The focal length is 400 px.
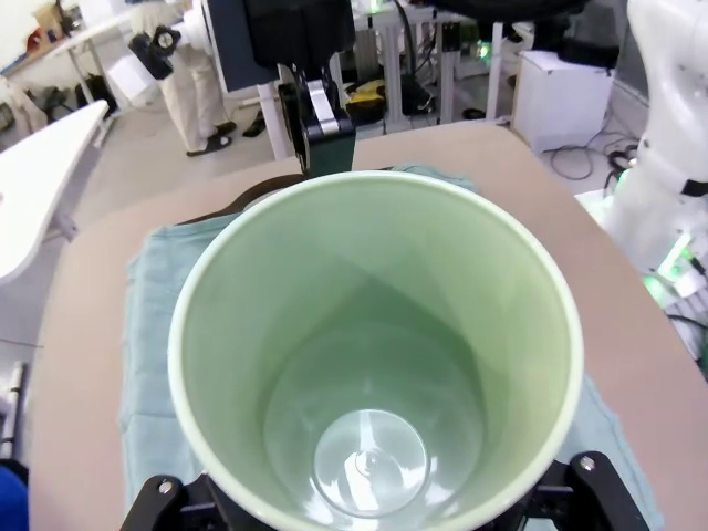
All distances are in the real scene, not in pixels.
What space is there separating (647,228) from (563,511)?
0.511 metres

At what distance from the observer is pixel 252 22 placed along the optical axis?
0.609ft

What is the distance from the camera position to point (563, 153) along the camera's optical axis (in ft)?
6.295

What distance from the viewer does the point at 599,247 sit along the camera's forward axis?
0.344 m

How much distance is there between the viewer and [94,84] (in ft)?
8.635

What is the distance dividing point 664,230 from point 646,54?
232 millimetres

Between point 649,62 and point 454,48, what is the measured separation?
148.6 centimetres

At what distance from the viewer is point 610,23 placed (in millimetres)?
2397

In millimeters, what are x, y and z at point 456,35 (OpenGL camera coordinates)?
(470, 1074, -1559)

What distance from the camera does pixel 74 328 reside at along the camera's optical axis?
1.122 ft

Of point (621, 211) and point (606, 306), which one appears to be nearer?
point (606, 306)

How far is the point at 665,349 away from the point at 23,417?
193.0 cm

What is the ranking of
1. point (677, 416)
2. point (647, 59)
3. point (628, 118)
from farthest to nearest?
point (628, 118), point (647, 59), point (677, 416)

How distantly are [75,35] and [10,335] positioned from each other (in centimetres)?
214.4

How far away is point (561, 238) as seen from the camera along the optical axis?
14.00 inches

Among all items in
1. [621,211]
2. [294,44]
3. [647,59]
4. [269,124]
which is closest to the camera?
[294,44]

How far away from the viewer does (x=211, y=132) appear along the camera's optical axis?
2.158 meters

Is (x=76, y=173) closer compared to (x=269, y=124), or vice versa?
(x=269, y=124)

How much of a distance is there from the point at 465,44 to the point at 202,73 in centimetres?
176.9

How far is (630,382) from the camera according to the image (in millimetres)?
255

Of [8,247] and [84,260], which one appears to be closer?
[84,260]

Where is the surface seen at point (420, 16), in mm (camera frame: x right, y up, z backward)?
(297, 1117, -1481)

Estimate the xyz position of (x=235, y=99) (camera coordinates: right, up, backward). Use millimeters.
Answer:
(-840, 1241, -2601)
